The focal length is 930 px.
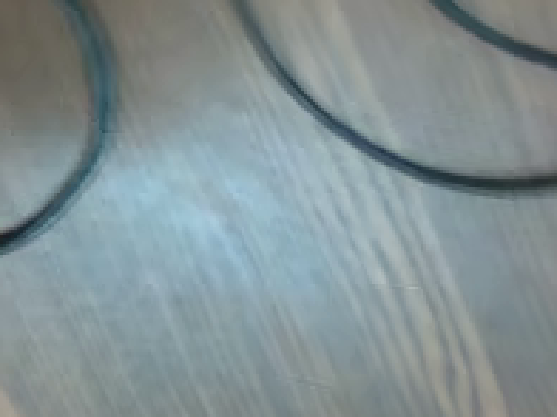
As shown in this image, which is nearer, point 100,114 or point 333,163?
point 100,114

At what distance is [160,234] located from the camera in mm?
319

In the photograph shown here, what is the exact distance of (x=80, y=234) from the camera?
312mm

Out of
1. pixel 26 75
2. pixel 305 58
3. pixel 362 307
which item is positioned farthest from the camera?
pixel 362 307

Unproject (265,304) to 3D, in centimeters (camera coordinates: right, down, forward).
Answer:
(-0.6, 3.4, 33.4)

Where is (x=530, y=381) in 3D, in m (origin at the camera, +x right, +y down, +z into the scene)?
(0.089, 0.064, 0.366)

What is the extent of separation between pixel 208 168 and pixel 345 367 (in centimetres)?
9.0

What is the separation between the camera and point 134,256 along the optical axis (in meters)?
0.319

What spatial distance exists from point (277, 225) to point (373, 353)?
0.061 metres

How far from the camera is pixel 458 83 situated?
0.334m

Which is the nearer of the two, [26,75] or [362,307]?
[26,75]

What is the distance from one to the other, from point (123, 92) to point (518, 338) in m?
0.170

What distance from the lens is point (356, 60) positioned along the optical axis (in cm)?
32.3

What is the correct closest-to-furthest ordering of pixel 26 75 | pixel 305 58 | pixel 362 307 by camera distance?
pixel 26 75, pixel 305 58, pixel 362 307

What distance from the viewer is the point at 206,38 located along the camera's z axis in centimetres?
30.9

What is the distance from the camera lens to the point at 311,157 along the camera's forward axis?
1.071ft

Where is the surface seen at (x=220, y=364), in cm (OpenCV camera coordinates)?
(-2.1, 5.6, 33.5)

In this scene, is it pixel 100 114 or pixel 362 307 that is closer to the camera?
pixel 100 114

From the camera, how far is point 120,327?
323mm

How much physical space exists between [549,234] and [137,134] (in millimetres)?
150

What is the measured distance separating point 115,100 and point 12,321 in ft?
0.280

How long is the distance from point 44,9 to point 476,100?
0.149 meters

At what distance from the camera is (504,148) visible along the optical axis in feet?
1.124
